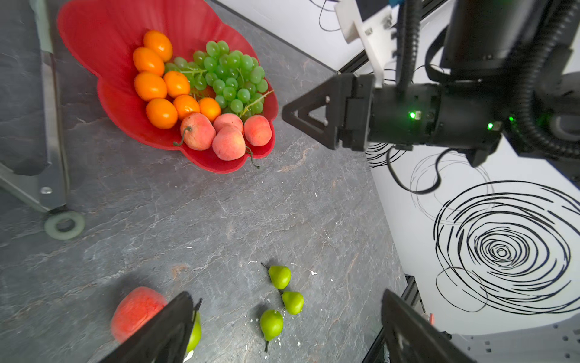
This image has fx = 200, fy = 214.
If I put my fingers on the right side of the pear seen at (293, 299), from the camera's view, are they between the pear and the pink-orange peach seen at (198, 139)?

no

A sideways reach starts at the pink-orange peach and ends at the pear. Which image direction is that, left or right?

right

Which direction, left or right, would you tug the red scalloped fruit bowl seen at (103, 28) to get it nearer the middle of the image?

right

Where should a robot be, right or left of the red scalloped fruit bowl seen at (103, 28), to pull it away from the side edge of the picture it's nearest?

right

